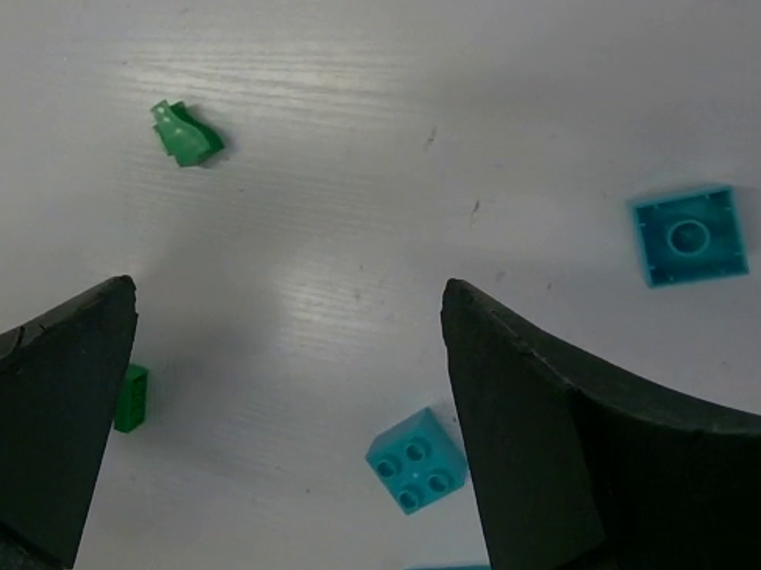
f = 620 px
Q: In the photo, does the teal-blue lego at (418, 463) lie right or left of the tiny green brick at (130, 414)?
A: Right.
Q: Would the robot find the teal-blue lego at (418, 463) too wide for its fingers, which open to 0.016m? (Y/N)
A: Y.
